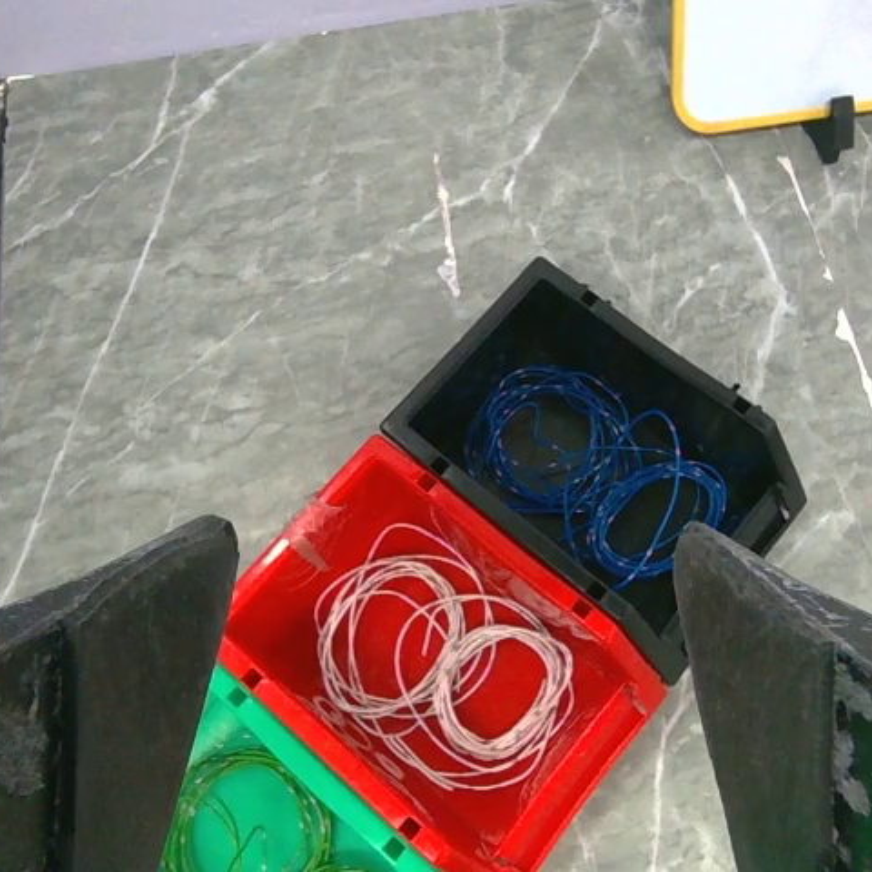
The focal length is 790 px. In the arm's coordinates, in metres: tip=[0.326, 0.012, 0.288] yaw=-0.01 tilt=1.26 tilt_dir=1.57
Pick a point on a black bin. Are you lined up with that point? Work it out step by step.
Black bin: at (551, 326)
Spot straight below the gripper: (483, 668)
Gap right in the image ≈ 0.035 m
Gap up in the image ≈ 0.170 m
Image right, in the arm's axes = (cos(yaw), sin(yaw)) = (cos(-0.01), sin(-0.01)) = (1.000, -0.010)
Image up, in the arm's axes = (-sin(yaw), cos(yaw)) = (0.010, 1.000)
Move = gap right × image right + gap up × image up = 0.035 × (1.000, -0.010) + 0.170 × (0.010, 1.000) = (0.037, 0.170) m
Target = tip + move = (0.326, 0.012) + (0.037, 0.170) = (0.363, 0.182) m
Distance to move = √(0.037² + 0.170²) = 0.174 m
Lined up (within 0.02 m)? 0.174 ≥ 0.02, so no
